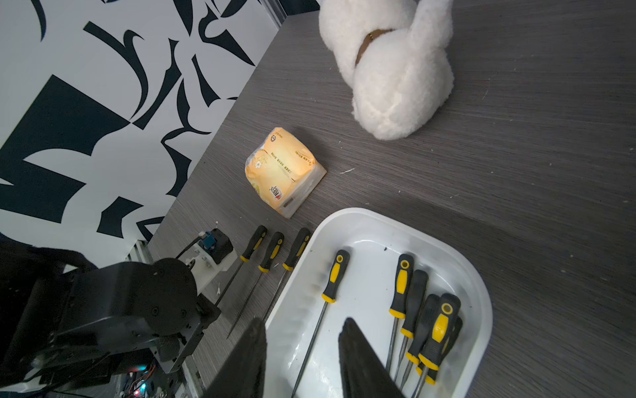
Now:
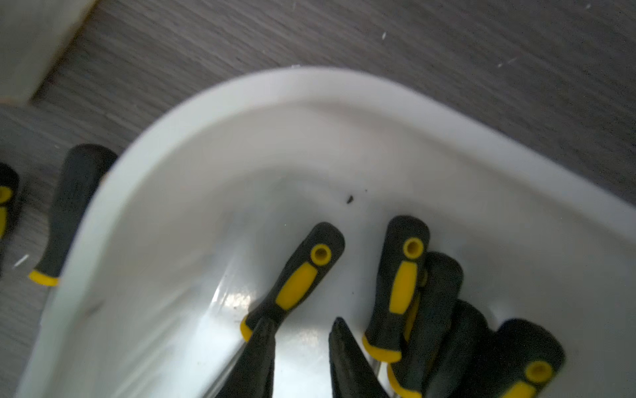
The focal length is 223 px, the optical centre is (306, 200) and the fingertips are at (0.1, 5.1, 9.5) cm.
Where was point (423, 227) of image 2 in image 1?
[409, 256]
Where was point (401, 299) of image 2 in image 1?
[401, 287]
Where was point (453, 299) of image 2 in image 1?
[423, 287]
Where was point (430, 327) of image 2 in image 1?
[413, 299]
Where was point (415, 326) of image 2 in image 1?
[408, 299]
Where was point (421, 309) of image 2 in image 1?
[410, 291]
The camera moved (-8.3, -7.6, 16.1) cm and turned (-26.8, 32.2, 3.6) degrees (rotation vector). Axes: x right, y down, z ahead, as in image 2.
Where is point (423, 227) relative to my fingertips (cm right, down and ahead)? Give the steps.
Same point in image 1: (409, 256)
Lens distortion: small
Corrected for the turn = (409, 256) rotated by (26.8, -32.2, -3.6) degrees = (275, 145)
Parallax in x = 275 - 423 = -148 px
Pixels from centre = 275 - 306 = -31 px
Depth = (focal length · move right - pixels from centre · move ahead) / parallax = (223 · (-8.3) - (-31) · 16.1) / (-148) = (-1850.9 - (-499.1)) / (-148) = -1351.8 / (-148) = 9.1 cm
Right of the camera = (x - centre x) · depth / focal length = (423 - 306) · 9.1 / 223 = 4.8 cm
Down from the camera = (y - centre y) · depth / focal length = (227 - 200) · 9.1 / 223 = 1.1 cm
From the fingertips = (right, down, depth) - fingertips = (4.8, 1.1, 9.1) - (0.1, 5.1, 9.5) = (4.7, -4.0, -0.4) cm
Between the fingers? no
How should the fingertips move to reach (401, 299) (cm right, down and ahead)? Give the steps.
Same point in image 1: (401, 287)
Lens distortion: small
Corrected for the turn = (401, 287) rotated by (26.8, -32.2, -3.6) degrees = (268, 173)
Parallax in x = 268 - 401 = -133 px
Pixels from centre = 268 - 306 = -38 px
Depth = (focal length · move right - pixels from centre · move ahead) / parallax = (223 · (-8.3) - (-38) · 16.1) / (-133) = (-1850.9 - (-611.8)) / (-133) = -1239.1 / (-133) = 9.3 cm
Right of the camera ≈ 4.0 cm
Down from the camera ≈ 3.9 cm
From the fingertips = (right, down, depth) - fingertips = (4.0, 3.9, 9.3) - (0.1, 5.1, 9.5) = (3.9, -1.2, -0.2) cm
Between the fingers? maybe
